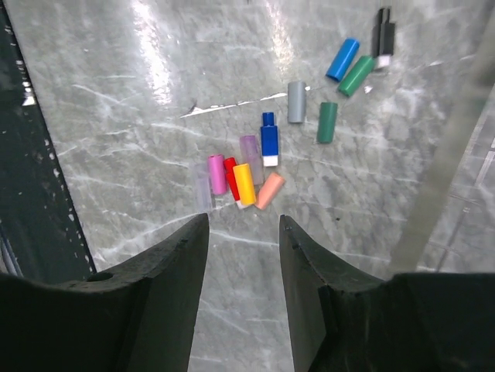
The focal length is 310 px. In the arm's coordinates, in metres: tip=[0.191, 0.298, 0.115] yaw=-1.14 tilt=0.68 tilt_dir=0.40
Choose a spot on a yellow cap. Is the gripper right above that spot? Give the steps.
Yellow cap: at (243, 176)
Going straight down, the gripper lands at: (244, 186)
Gap right in the image ~ -0.001 m
Gap up in the image ~ 0.008 m
Image right, in the arm's axes = (cos(yaw), sin(yaw)) = (cos(-1.14), sin(-1.14)) = (0.418, -0.909)
Image up, in the arm's axes = (-sin(yaw), cos(yaw)) = (0.909, 0.418)
Move = gap right * image right + gap up * image up = -0.001 * (0.418, -0.909) + 0.008 * (0.909, 0.418) = (0.007, 0.004) m
Target = tip + move = (0.191, 0.298) + (0.007, 0.004) = (0.198, 0.302) m
Distance to move = sqrt(0.007**2 + 0.004**2) = 0.008 m
Lined up (within 0.02 m)? 0.008 < 0.02, so yes
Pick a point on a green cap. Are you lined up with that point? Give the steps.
Green cap: at (365, 65)
Going straight down, the gripper lands at: (244, 186)
Gap right in the image ~ 0.090 m
Gap up in the image ~ 0.090 m
Image right, in the arm's axes = (cos(yaw), sin(yaw)) = (cos(-1.14), sin(-1.14)) = (0.418, -0.909)
Image up, in the arm's axes = (-sin(yaw), cos(yaw)) = (0.909, 0.418)
Move = gap right * image right + gap up * image up = 0.090 * (0.418, -0.909) + 0.090 * (0.909, 0.418) = (0.119, -0.044) m
Target = tip + move = (0.191, 0.298) + (0.119, -0.044) = (0.310, 0.254) m
Distance to move = sqrt(0.119**2 + (-0.044)**2) = 0.127 m
Lined up (within 0.02 m)? 0.127 >= 0.02, so no
